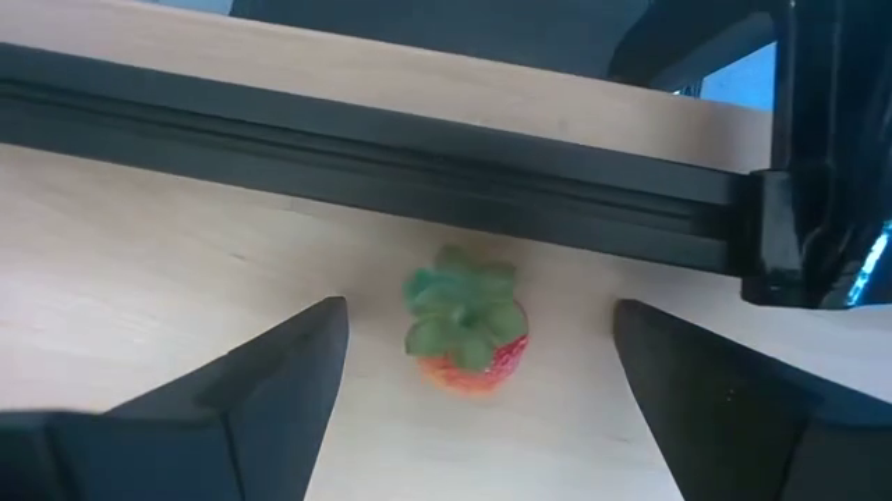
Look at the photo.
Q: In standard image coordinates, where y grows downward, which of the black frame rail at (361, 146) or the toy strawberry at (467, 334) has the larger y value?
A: The toy strawberry
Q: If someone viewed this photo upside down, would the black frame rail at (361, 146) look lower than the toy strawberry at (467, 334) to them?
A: Yes
